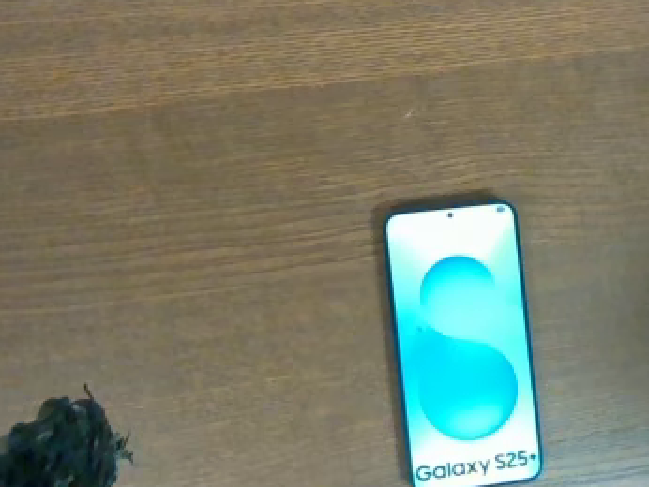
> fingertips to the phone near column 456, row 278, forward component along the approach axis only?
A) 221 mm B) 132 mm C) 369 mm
A)
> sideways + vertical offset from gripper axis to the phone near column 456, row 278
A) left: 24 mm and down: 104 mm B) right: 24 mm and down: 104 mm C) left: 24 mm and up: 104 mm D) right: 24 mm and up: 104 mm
B)
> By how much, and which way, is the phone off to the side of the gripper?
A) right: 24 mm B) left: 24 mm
A)
